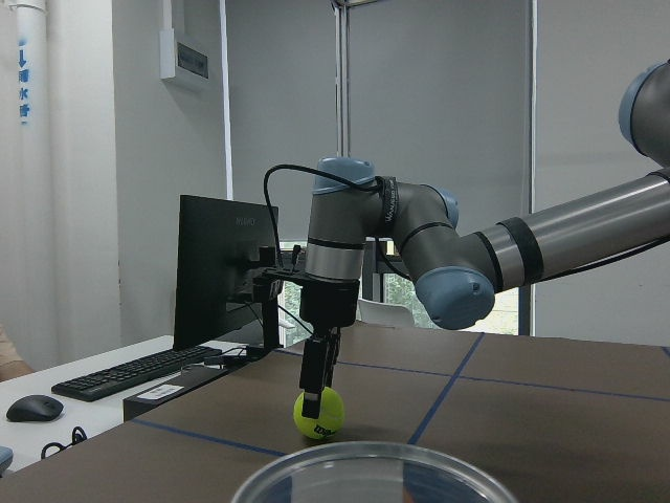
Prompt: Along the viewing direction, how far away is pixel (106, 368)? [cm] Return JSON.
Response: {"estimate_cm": 131.2}

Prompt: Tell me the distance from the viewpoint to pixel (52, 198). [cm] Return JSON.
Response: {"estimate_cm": 225.6}

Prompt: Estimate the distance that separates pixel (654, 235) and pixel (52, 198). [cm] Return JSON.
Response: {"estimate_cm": 241.6}

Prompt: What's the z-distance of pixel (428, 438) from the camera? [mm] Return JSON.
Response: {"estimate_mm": 644}

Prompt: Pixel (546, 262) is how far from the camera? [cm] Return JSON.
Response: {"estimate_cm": 50.7}

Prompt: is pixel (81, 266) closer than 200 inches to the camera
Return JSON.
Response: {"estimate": true}

